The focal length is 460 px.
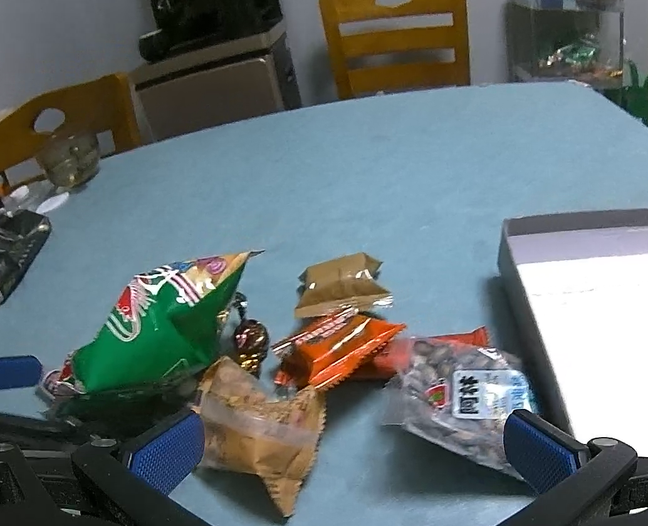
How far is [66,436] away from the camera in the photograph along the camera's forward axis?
0.156 metres

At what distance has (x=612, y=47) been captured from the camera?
1.229 meters

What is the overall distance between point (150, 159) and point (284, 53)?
82.0 cm

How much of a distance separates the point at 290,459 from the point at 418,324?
0.132 meters

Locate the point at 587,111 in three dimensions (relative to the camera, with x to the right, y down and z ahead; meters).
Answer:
(0.355, -0.217, 0.548)

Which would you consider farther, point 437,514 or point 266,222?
point 266,222

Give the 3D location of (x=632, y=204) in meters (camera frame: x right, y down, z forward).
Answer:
(0.280, -0.060, 0.361)

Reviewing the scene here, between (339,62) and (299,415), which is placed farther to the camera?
(339,62)

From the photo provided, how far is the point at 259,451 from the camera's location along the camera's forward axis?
20.4cm

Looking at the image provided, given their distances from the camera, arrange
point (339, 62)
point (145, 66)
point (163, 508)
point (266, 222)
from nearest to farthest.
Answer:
point (163, 508)
point (266, 222)
point (145, 66)
point (339, 62)

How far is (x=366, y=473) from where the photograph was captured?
0.225m

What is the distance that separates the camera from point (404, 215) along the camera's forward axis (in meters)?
0.416

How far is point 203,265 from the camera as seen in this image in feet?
0.902

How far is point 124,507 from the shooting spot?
6.5 centimetres

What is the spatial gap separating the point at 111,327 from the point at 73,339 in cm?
18.2

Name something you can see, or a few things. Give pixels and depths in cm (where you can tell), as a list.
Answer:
- gray box (528, 273)
- brown pack (343, 283): 31.3 cm
- green chip bag (165, 324): 25.0 cm
- orange pack (340, 349): 24.4 cm
- small dark candy (250, 343): 30.7 cm
- tan snack pack (262, 434): 20.6 cm

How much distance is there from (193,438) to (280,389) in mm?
163

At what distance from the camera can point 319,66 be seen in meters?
1.533
